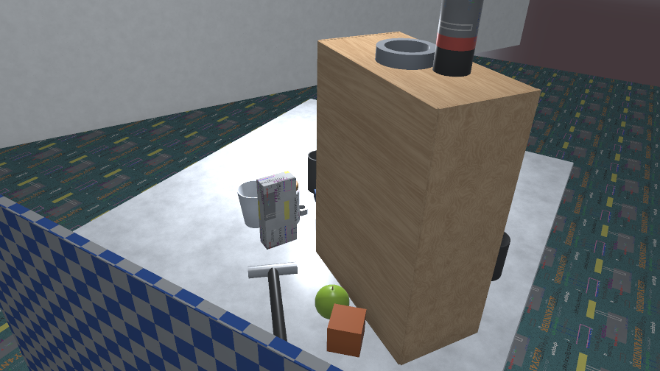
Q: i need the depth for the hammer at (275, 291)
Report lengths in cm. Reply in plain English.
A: The hammer at (275, 291) is at a depth of 101cm.
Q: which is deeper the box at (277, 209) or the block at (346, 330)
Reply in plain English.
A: When the box at (277, 209) and the block at (346, 330) are compared by camera distance, the farther is the box.
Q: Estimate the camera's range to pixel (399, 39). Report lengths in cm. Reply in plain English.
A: Measured from the camera, pixel (399, 39) is 83cm away.
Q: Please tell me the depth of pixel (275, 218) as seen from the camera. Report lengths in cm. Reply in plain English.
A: Seen from the camera, pixel (275, 218) lies at a depth of 114cm.
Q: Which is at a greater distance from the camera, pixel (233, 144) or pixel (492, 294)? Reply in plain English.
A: For pixel (233, 144) versus pixel (492, 294), the deeper object is pixel (233, 144).
